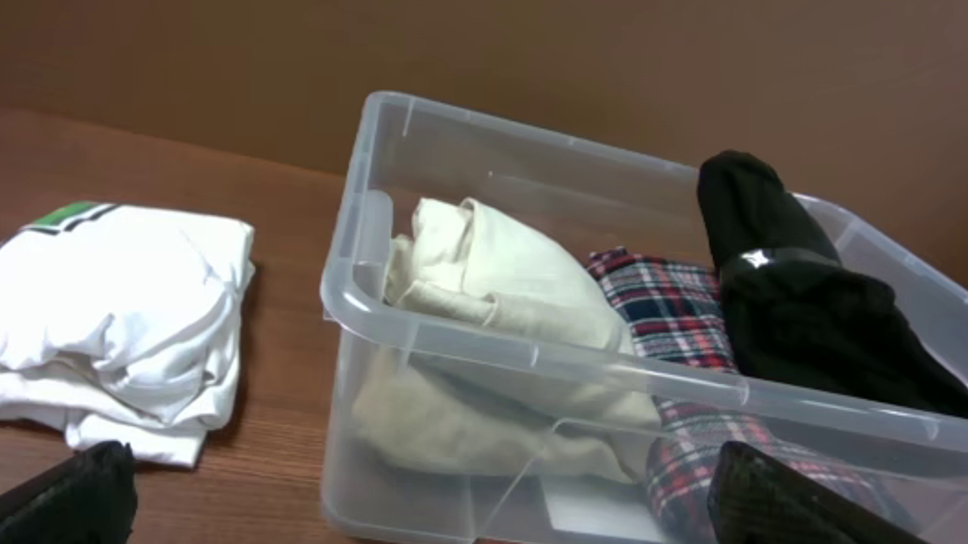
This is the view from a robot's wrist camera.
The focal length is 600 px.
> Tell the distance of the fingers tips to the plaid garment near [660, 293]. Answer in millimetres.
roughly 355 mm
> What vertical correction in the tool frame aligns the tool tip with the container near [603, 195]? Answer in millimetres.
down by 84 mm
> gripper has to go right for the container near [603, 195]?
yes
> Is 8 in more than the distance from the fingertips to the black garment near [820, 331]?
no
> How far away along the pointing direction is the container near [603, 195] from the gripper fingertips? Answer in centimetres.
roughly 36.0 cm
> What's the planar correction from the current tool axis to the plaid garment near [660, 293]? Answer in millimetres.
right by 161 mm, down by 129 mm
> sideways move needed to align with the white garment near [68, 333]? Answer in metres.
left by 0.167 m
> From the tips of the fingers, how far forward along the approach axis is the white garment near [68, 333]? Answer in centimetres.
roughly 16.2 cm
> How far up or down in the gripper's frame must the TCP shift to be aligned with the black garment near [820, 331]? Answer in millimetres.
down by 109 mm
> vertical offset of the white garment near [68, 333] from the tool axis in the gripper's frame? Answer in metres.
down by 0.080 m
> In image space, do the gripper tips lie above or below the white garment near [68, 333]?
below
